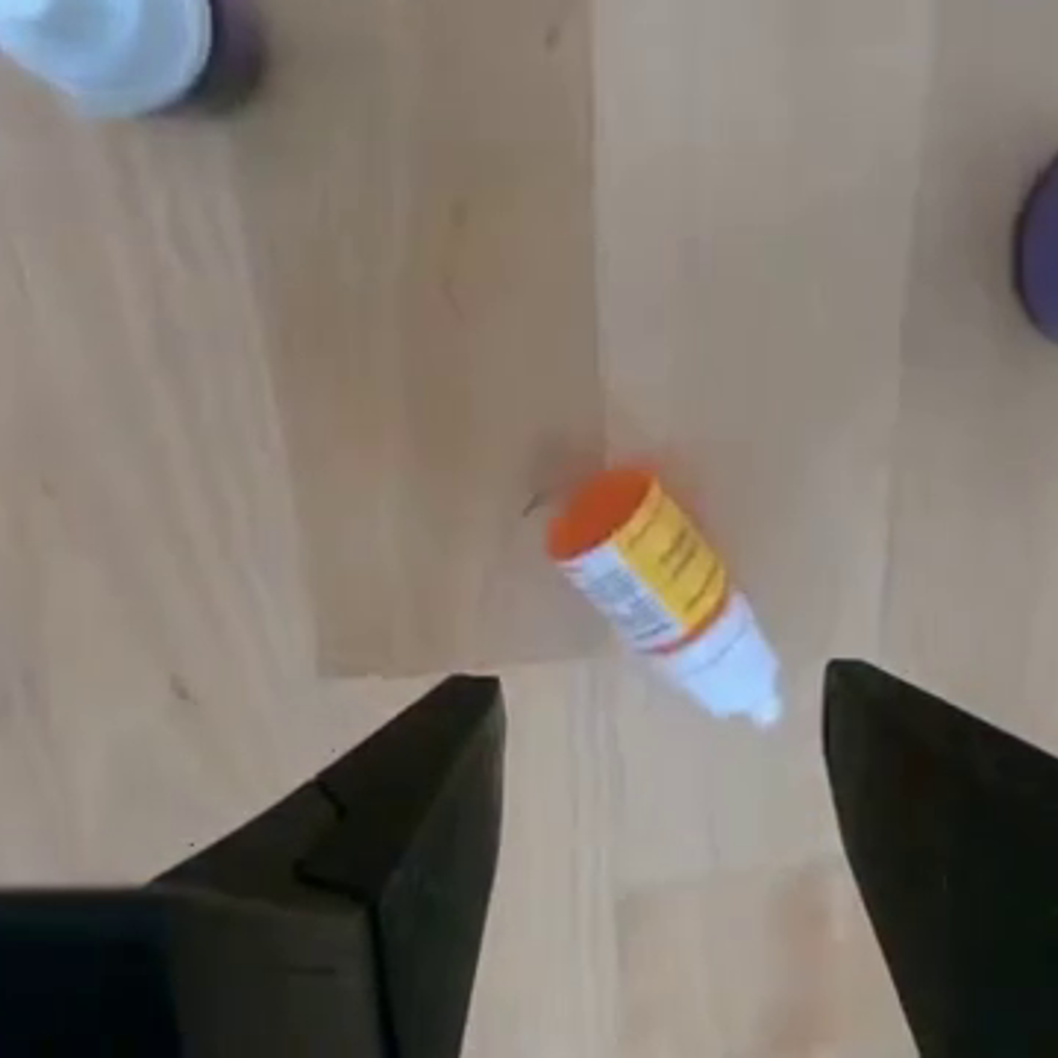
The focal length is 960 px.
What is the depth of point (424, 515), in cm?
14.3
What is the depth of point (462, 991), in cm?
8.5
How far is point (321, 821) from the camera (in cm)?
6.7
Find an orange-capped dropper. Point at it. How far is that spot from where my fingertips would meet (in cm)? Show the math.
Where the fingertips would meet: pixel (669, 697), depth ≈ 10.9 cm
Orange-capped dropper: pixel (659, 592), depth ≈ 13.4 cm
Forward = object depth - fingertip depth = 13.4 - 10.9 = 2.5 cm
Right of the fingertips ≈ 0.1 cm
Down from the fingertips ≈ -1.0 cm
Straight-line distance = sqrt(forward^2 + right^2 + down^2) = sqrt(2.5^2 + 0.1^2 + (-1.0)^2) = 2.7 cm
